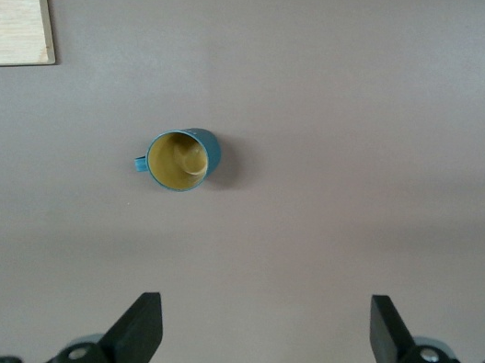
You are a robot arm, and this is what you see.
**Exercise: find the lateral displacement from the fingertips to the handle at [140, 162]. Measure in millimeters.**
Left: 192mm.

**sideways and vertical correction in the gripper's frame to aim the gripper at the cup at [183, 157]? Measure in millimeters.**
Left: 157mm and up: 38mm.

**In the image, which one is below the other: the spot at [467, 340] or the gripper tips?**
The spot at [467, 340].

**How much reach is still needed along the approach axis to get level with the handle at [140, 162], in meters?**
0.324m.

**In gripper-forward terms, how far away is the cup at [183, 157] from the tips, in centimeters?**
40.2cm.

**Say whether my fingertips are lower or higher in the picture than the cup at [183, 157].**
Lower.

